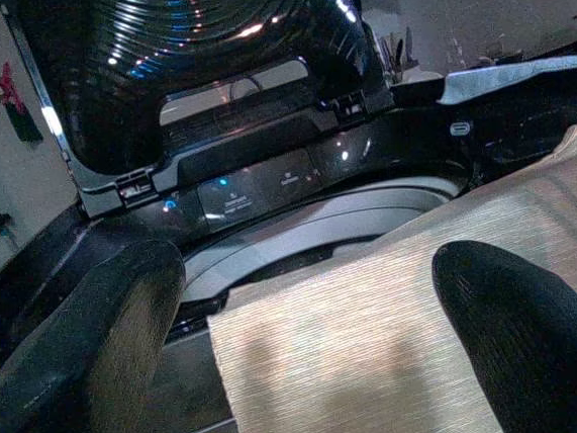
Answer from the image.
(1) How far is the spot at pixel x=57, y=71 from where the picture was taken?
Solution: 534mm
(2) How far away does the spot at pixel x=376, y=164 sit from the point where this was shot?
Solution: 661mm
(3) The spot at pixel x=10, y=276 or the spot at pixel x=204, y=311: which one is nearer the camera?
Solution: The spot at pixel x=204, y=311
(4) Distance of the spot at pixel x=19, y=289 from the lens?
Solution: 328mm
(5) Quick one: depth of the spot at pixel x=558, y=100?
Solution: 369mm
